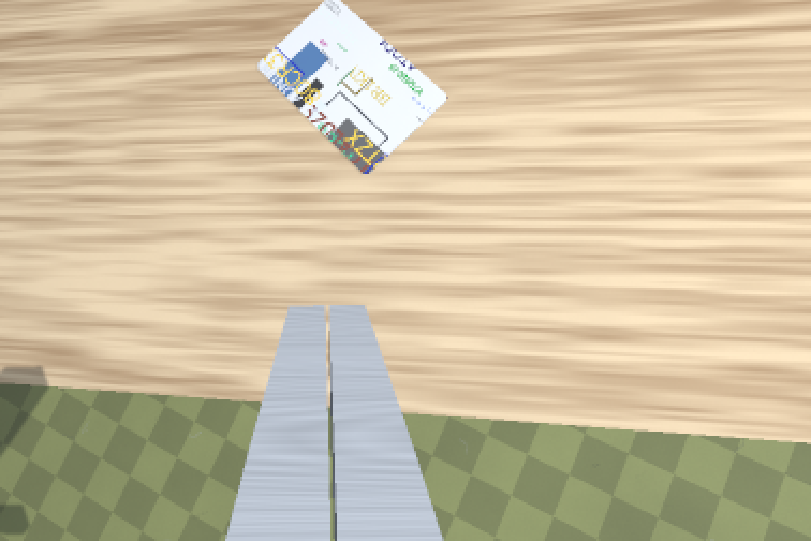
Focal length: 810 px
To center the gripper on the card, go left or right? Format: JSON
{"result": "right"}
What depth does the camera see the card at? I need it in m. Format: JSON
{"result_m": 0.40}
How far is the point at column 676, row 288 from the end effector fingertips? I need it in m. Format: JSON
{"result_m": 0.22}
